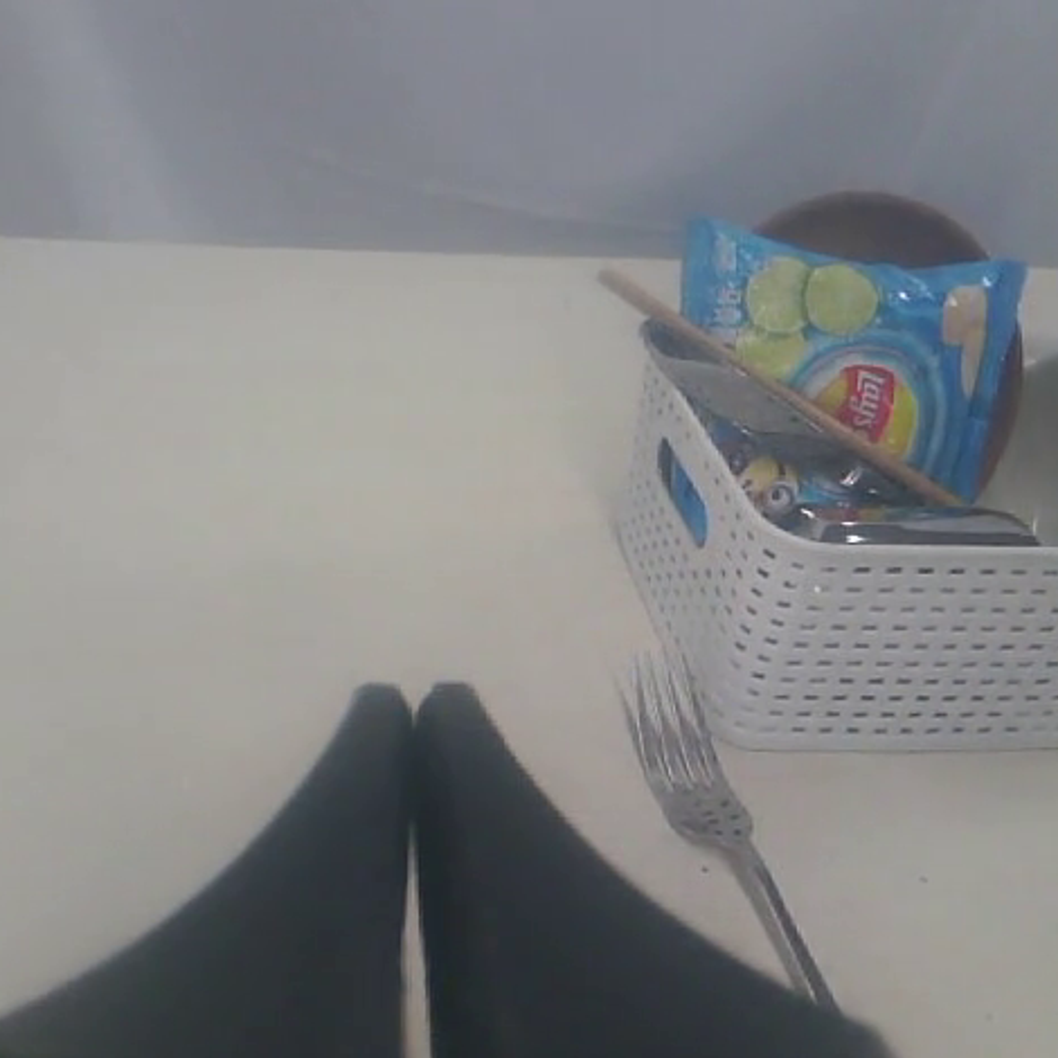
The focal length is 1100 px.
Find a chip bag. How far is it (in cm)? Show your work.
Position in the image: (899, 350)
Edge pixels: (685, 316), (1000, 382)
Size in pixels = √((1000 - 685)² + (382 - 316)²) = 322 px
True size ≈ 11.3 cm
Distance = focal length × true size / size in pixels = 1100 × 11.3 / 322 = 38.6 cm
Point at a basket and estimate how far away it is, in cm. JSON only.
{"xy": [822, 647], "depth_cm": 34.0}
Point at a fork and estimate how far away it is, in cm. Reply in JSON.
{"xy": [683, 770], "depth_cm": 35.7}
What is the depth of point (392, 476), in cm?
48.2
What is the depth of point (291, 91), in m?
0.66
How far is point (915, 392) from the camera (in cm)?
39.6
